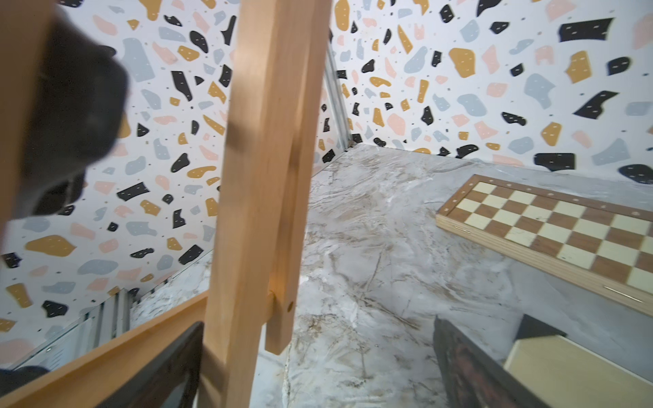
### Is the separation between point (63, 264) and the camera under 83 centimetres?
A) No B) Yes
B

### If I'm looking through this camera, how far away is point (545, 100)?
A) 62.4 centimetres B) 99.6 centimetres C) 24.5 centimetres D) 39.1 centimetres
D

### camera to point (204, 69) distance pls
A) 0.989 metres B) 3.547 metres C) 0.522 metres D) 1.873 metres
C

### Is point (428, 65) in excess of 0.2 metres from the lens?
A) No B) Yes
B

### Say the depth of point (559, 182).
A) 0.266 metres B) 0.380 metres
B

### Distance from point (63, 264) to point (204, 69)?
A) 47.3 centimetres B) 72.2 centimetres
A

